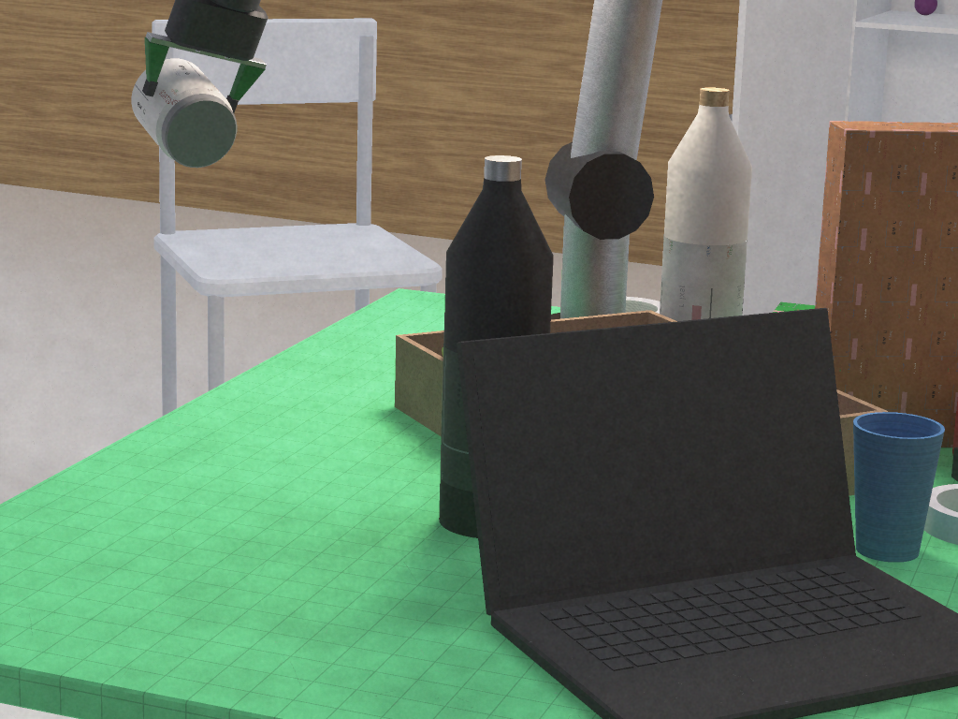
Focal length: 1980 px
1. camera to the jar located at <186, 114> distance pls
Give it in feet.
6.6
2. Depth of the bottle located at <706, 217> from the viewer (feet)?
6.7
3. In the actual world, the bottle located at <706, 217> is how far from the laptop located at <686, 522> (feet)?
1.9
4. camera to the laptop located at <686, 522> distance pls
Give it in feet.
5.1
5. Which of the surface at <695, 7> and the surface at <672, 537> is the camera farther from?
surface at <695, 7>
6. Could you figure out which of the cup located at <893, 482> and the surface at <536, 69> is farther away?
surface at <536, 69>
